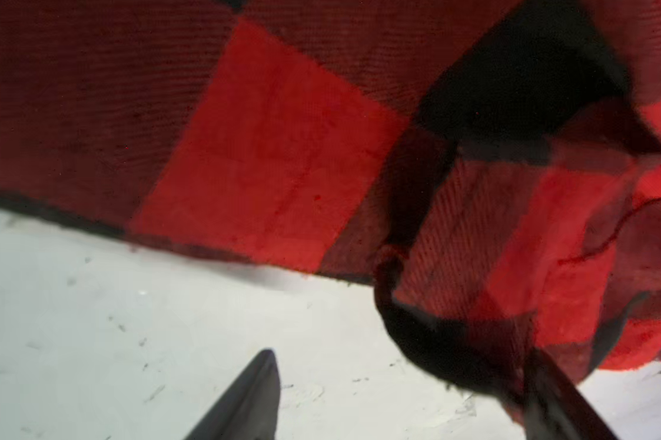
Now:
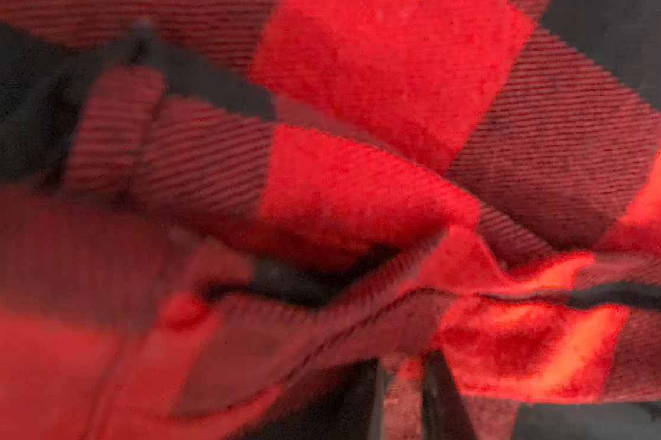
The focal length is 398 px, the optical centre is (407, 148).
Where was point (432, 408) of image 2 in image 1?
on the gripper
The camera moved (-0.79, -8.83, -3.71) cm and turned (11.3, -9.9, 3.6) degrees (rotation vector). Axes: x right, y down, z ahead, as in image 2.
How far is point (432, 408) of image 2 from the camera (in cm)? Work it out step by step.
Match in image 1: it moves with the camera, so can't triangulate
Depth ≈ 7.5 cm
